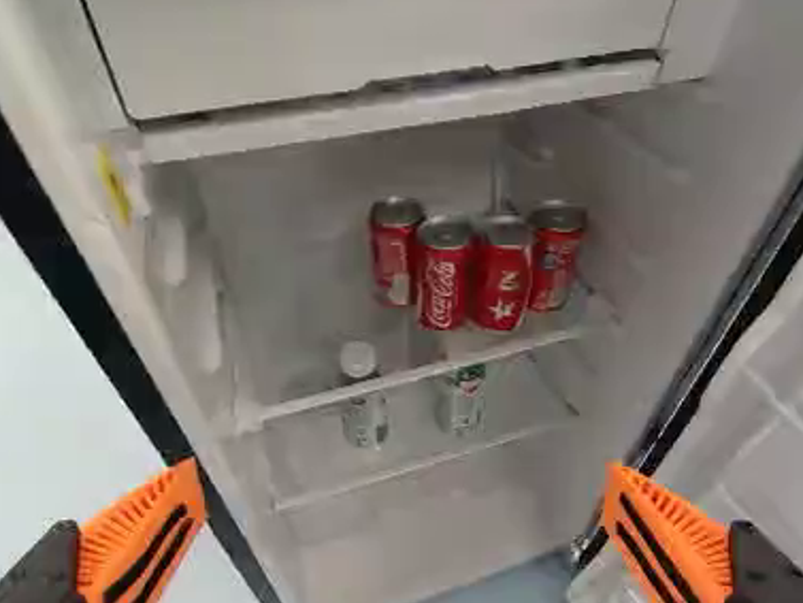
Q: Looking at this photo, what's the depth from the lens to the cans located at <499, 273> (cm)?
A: The cans located at <499, 273> sits about 47.0 centimetres away.
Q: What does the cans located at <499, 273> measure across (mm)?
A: I'd say 51 millimetres.
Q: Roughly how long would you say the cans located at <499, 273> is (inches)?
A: I'd put the cans located at <499, 273> at 4.3 inches.
